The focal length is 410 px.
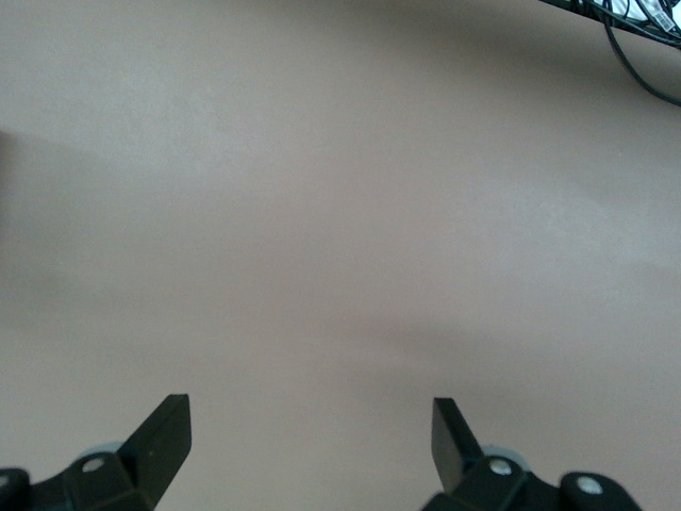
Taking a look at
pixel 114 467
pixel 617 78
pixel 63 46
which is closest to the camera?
pixel 114 467

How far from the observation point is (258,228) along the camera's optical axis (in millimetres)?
544

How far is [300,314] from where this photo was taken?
22.01 inches

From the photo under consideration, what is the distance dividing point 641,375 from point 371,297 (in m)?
0.417

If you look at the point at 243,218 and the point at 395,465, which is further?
the point at 395,465

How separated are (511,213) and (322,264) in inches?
10.53

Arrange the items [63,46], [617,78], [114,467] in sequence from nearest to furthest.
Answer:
[114,467], [63,46], [617,78]

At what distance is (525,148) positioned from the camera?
0.556 metres

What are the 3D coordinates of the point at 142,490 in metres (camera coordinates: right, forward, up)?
(-0.056, 0.114, -0.065)

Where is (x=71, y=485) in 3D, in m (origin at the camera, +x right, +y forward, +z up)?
(-0.065, 0.098, -0.055)

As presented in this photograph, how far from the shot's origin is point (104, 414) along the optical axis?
0.555 m

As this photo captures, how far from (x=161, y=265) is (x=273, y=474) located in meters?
0.330

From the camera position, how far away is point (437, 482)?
1.948 feet

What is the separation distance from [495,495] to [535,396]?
1.879 feet

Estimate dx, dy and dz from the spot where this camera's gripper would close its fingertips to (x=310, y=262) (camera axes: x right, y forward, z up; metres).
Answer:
(-0.033, 0.389, 0.053)

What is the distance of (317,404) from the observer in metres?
0.572

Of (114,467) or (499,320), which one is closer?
(114,467)

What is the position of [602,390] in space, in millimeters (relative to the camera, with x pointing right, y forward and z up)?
(380, 597, -195)

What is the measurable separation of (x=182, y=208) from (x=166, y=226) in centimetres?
3.2

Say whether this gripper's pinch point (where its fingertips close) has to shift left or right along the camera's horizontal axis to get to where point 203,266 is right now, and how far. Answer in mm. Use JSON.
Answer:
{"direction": "left", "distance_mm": 174}

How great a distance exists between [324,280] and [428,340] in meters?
0.168

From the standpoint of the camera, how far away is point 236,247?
1.788 feet

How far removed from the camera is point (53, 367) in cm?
54.5

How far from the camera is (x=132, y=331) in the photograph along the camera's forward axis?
0.547 meters

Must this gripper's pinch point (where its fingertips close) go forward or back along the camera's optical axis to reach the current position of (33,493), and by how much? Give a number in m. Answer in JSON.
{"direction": "back", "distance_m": 0.062}

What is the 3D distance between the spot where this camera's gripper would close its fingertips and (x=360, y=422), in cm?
45.1
